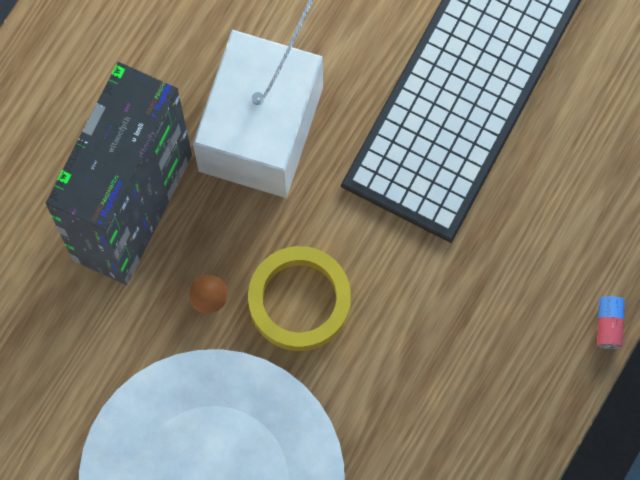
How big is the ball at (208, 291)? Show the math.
Actual span: about 3.9 cm
Edge pixels: (208, 275), (208, 313)
Span in the image = 313 - 275 = 38 px
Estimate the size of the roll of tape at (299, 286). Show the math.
Actual span: about 10.8 cm
Edge pixels: (299, 246), (299, 350)
Span in the image = 350 - 246 = 104 px
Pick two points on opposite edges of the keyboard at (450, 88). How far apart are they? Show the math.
Actual span: about 12.9 cm
Edge pixels: (406, 65), (515, 122)
Span in the image = sqrt((515 - 406)^2 + (122 - 65)^2) = 123 px
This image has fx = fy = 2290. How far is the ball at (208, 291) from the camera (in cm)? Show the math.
Depth = focal length * actual span / span in the image = 2290 * 3.9 / 38 = 235.0 cm
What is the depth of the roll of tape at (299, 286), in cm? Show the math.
Depth = focal length * actual span / span in the image = 2290 * 10.8 / 104 = 237.8 cm
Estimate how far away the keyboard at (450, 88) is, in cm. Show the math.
Depth = focal length * actual span / span in the image = 2290 * 12.9 / 123 = 240.2 cm
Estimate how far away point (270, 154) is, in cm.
228.2
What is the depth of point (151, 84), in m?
2.17
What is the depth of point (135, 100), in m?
2.17
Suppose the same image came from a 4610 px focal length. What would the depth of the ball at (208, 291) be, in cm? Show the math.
Depth = focal length * actual span / span in the image = 4610 * 3.9 / 38 = 473.1 cm
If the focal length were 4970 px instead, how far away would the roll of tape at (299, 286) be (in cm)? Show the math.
Depth = focal length * actual span / span in the image = 4970 * 10.8 / 104 = 516.1 cm
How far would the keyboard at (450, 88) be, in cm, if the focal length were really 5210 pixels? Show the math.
Depth = focal length * actual span / span in the image = 5210 * 12.9 / 123 = 546.4 cm
